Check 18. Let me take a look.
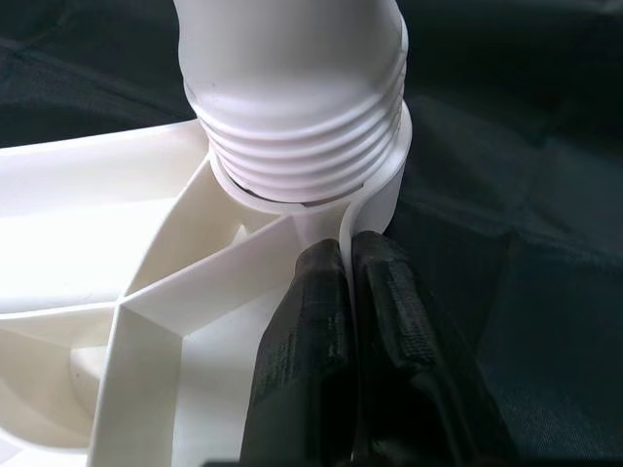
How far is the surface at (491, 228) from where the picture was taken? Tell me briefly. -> The surface at (491, 228) sits about 0.145 m away.
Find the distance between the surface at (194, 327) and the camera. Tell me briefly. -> The depth is 0.139 m.
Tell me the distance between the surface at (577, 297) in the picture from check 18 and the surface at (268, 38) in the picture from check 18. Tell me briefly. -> 0.124 m or so.
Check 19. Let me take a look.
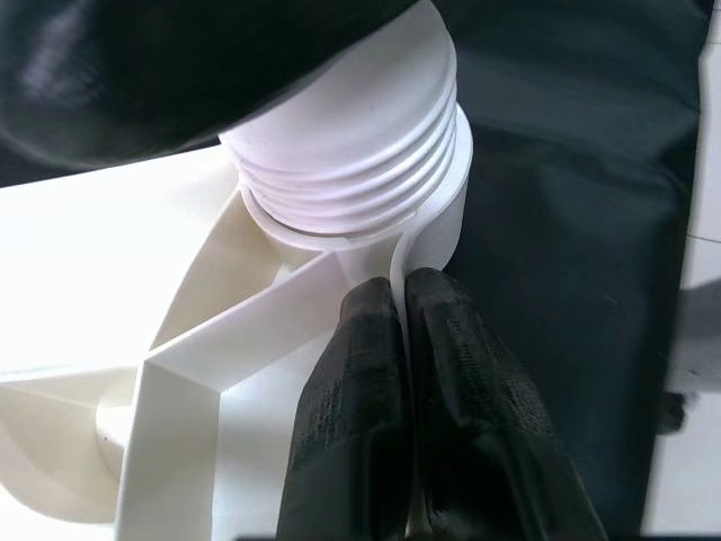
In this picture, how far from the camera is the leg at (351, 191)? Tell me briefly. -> Looks like 0.081 m.
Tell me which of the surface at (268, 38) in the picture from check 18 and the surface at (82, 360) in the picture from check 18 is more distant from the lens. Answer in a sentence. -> The surface at (82, 360) in the picture from check 18 is more distant.
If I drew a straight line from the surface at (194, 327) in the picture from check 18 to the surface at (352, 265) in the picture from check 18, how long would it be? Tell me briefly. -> It comes to 0.082 m.
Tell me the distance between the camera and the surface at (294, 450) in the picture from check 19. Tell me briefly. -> 0.062 m.
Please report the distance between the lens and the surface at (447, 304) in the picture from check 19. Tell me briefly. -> I'd say 0.074 m.
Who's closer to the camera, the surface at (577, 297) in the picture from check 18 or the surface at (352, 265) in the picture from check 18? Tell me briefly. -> the surface at (352, 265) in the picture from check 18
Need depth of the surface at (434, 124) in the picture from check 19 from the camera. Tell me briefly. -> About 0.081 m.
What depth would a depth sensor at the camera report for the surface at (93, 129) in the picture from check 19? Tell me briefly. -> Somewhere near 0.067 m.
